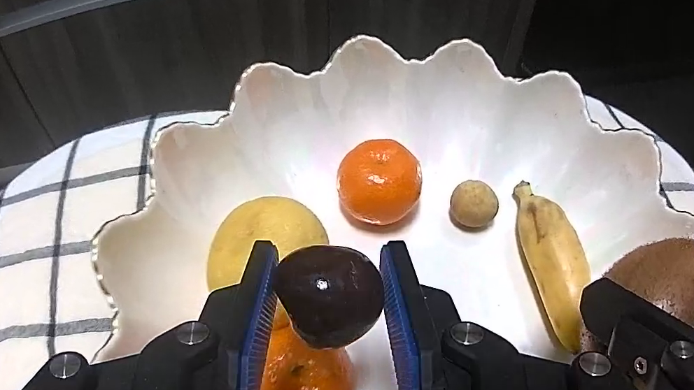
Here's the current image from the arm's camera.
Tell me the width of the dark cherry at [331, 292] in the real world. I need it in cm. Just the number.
2.6
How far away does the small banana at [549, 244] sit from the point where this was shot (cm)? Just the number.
19.6
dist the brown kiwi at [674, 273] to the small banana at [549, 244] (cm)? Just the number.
9.6
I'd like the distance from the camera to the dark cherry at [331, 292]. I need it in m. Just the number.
0.103
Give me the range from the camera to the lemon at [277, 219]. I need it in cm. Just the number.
17.8
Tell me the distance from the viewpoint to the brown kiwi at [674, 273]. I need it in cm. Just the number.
10.1
